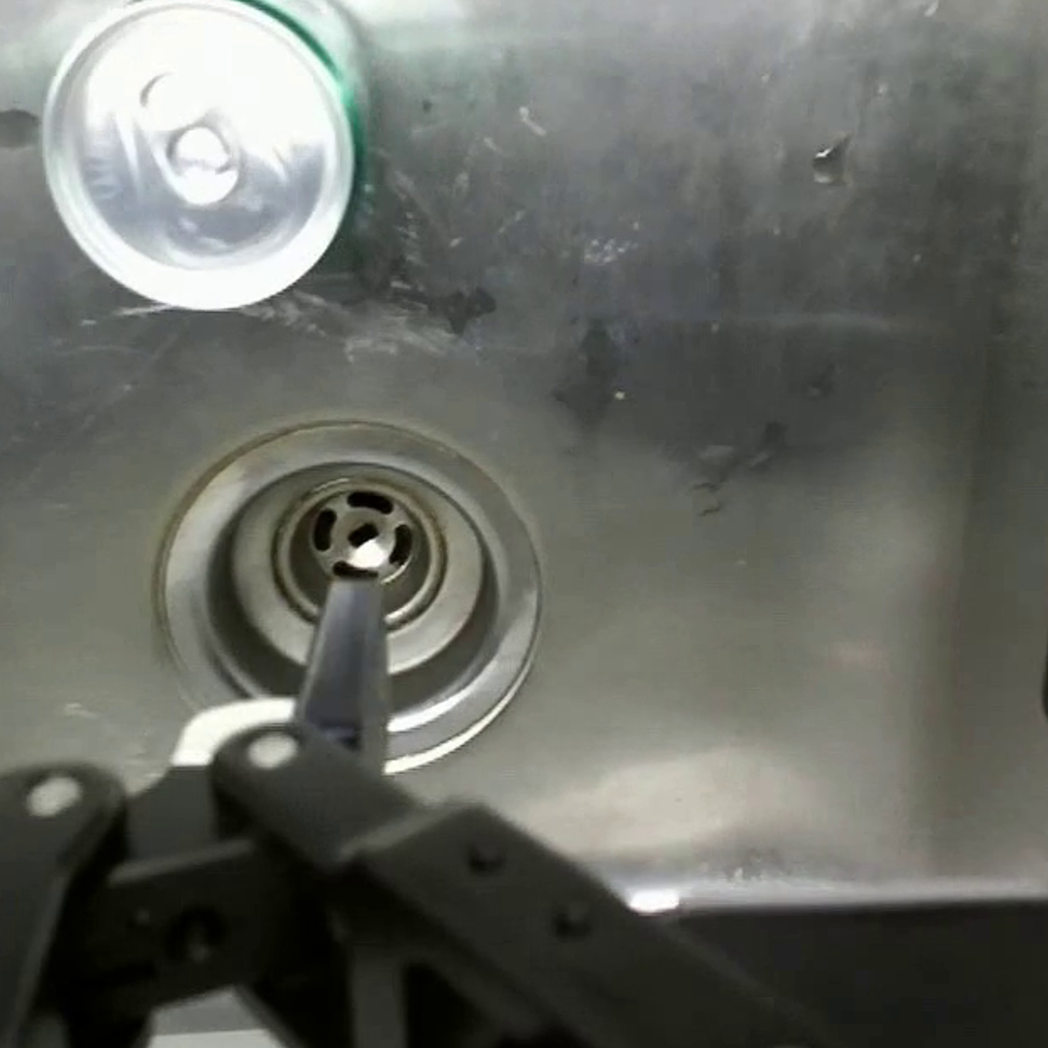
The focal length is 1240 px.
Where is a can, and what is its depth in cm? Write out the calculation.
Pixel: (200, 137)
Opposite edges: (43, 147), (361, 147)
Apparent span = 361 - 43 = 318 px
Physical span ~ 5.6 cm
Depth = focal length * physical span / apparent span = 1240 * 5.6 / 318 = 21.8 cm
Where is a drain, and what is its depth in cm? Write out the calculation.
Pixel: (336, 498)
Opposite edges: (181, 515), (530, 651)
Apparent span = sqrt((530 - 181)**2 + (651 - 515)**2) = 375 px
Physical span ~ 11.4 cm
Depth = focal length * physical span / apparent span = 1240 * 11.4 / 375 = 37.7 cm
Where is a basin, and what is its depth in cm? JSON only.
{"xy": [818, 281], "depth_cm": 33.8}
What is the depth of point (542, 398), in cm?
35.1
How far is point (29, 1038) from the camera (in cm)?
8.1
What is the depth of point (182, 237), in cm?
22.4
